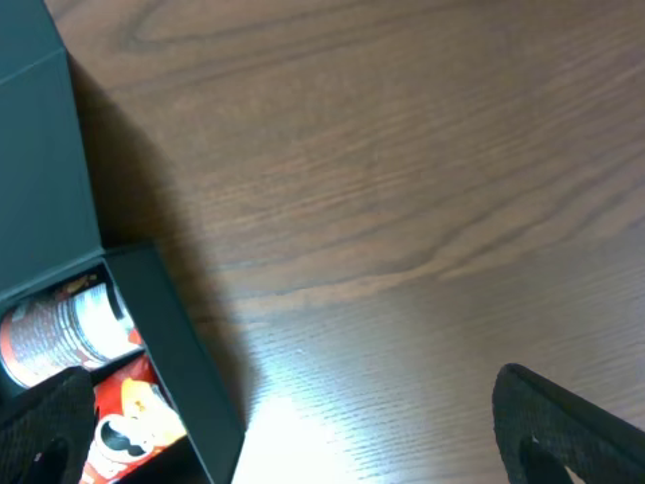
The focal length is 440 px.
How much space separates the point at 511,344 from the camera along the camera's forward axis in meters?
0.354

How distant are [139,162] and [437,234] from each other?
24.2cm

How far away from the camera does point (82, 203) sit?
273mm

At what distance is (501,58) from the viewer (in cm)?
33.3

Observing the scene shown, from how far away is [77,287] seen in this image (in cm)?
28.6

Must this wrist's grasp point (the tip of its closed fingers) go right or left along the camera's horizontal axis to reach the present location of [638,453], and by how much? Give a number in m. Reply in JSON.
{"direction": "right", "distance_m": 0.050}

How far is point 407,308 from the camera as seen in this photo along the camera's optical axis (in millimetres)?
351

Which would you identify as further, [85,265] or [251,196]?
[251,196]

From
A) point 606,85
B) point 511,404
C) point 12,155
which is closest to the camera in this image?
point 511,404

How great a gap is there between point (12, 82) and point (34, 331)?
202 mm

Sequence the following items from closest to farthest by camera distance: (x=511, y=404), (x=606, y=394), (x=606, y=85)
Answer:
(x=511, y=404), (x=606, y=85), (x=606, y=394)

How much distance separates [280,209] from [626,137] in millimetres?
264

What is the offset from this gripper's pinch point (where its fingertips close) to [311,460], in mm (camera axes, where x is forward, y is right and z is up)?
(268, -2, -147)

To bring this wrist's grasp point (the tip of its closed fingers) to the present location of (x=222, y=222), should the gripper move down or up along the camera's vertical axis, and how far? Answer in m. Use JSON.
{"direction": "up", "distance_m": 0.050}

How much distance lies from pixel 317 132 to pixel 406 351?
7.34 inches

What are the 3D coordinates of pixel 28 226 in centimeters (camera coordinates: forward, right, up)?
(27.7, -19.8, 1.0)

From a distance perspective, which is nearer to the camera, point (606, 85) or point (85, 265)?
point (85, 265)

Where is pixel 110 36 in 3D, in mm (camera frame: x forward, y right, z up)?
(328, -166, 161)

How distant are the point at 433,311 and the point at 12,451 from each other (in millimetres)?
315

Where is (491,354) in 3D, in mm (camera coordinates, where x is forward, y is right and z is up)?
(355, 132, -89)

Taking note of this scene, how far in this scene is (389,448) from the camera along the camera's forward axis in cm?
36.2

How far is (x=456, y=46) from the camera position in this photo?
0.332 metres

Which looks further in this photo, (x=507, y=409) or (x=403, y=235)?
(x=403, y=235)

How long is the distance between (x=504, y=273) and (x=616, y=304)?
0.088 meters

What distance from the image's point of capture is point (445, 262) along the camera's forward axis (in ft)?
1.140

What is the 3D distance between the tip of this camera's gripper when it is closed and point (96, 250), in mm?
213

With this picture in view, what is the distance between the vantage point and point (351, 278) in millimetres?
348
